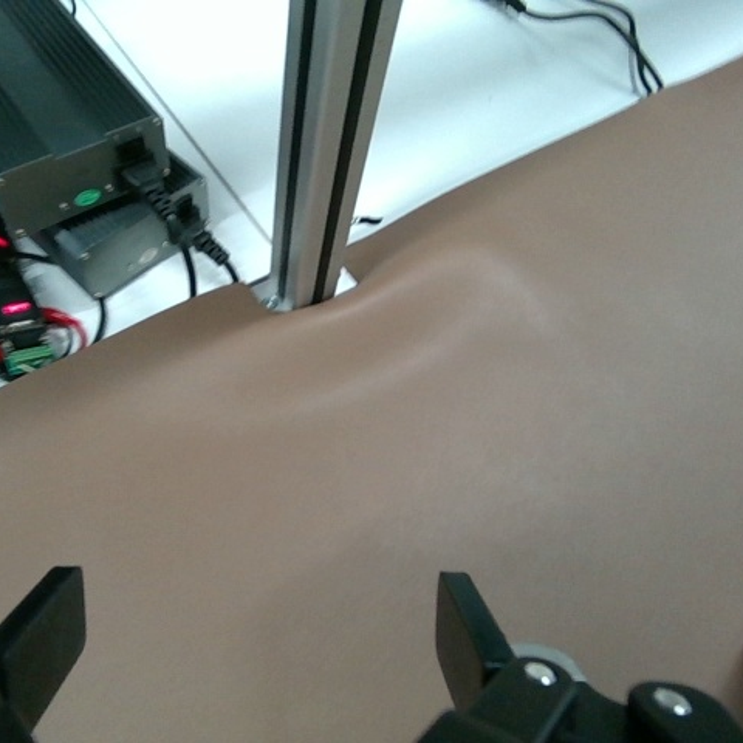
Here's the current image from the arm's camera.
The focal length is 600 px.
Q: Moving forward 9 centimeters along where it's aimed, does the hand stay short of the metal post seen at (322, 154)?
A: yes
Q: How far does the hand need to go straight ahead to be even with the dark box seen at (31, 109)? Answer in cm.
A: around 25.4 centimeters
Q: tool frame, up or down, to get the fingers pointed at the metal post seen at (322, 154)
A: up
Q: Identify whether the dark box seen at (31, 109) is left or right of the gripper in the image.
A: left
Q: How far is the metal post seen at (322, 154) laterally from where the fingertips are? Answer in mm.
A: 23 millimeters to the right
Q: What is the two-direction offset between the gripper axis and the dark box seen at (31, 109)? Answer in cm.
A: 16.9 centimeters to the left, 22.1 centimeters up
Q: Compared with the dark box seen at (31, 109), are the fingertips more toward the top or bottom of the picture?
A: bottom
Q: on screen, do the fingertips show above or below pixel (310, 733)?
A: above
